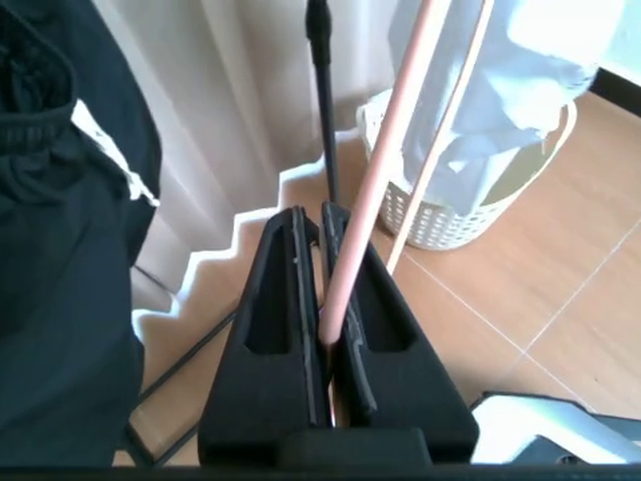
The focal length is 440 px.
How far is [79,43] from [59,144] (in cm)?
17.4

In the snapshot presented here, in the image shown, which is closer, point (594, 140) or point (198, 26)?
point (198, 26)

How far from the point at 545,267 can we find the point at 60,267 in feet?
4.11

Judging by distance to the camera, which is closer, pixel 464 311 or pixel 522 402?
pixel 522 402

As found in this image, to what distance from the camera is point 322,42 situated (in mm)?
594

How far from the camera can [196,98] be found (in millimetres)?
929

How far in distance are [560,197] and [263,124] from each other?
3.001 ft

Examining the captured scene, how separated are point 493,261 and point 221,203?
0.80 metres

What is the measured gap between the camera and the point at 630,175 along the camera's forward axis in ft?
4.60

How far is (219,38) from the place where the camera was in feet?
2.77

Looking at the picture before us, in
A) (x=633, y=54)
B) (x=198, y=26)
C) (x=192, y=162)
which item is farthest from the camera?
(x=633, y=54)

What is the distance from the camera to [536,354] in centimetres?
117.7

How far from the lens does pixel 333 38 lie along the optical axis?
1.12m

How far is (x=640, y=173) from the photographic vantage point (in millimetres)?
1404

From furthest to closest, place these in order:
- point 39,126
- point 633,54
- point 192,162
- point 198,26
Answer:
point 633,54 → point 192,162 → point 198,26 → point 39,126

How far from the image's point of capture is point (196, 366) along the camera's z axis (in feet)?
4.04

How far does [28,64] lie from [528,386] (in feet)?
3.97

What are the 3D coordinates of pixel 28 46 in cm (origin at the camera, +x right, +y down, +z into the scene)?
(-23.5, -15.7, 32.9)

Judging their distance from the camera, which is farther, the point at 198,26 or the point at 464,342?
the point at 464,342

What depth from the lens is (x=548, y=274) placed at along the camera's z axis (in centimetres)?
127.7

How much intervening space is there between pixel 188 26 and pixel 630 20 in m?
1.28

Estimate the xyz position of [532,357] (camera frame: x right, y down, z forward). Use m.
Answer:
(0.535, 0.299, 1.175)

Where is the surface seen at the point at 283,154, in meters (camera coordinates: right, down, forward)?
(-0.115, -0.258, 1.308)
